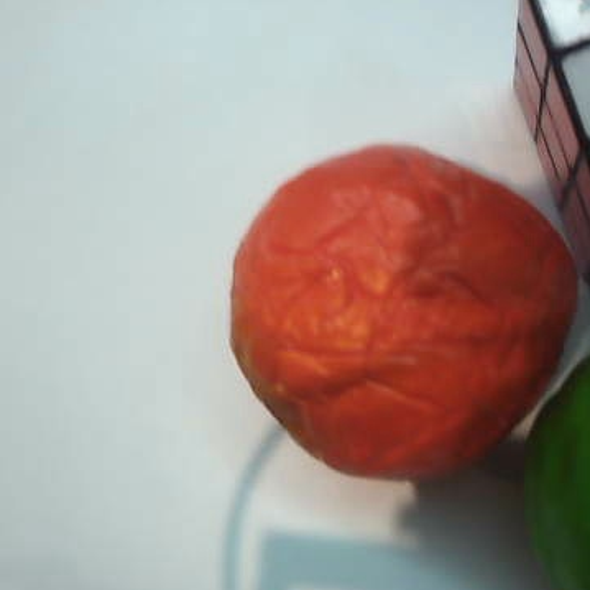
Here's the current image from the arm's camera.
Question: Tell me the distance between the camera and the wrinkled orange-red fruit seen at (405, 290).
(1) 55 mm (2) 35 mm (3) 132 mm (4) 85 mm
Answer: 3

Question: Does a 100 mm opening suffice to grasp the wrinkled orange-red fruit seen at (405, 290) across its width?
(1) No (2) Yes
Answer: 2

